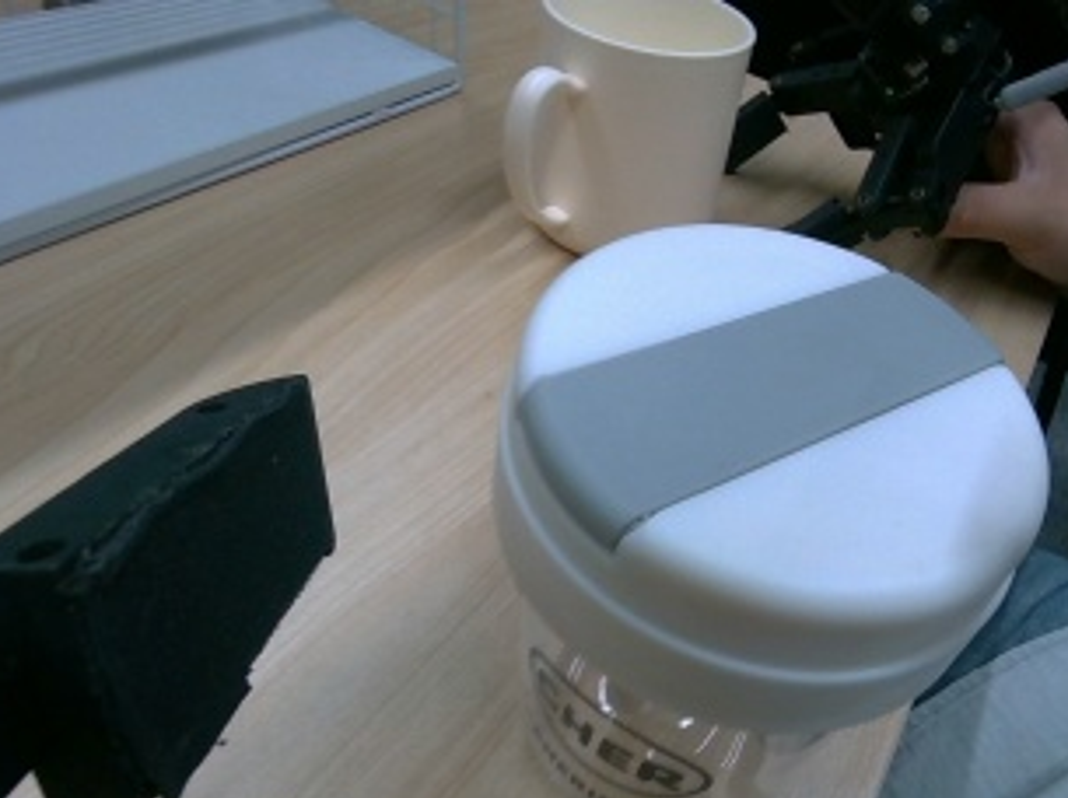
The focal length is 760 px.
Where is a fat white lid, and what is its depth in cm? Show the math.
Pixel: (775, 481)
Edges: (505, 406), (1020, 553)
Size in the image = √((1020 - 505)² + (553 - 406)²) = 536 px
Actual size ≈ 7.1 cm
Distance from the camera = focal length × actual size / size in the image = 760 × 7.1 / 536 = 10.1 cm
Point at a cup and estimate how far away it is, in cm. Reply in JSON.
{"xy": [618, 120], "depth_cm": 27.1}
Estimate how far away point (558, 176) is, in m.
0.291
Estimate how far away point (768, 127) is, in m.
0.374
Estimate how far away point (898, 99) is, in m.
0.313
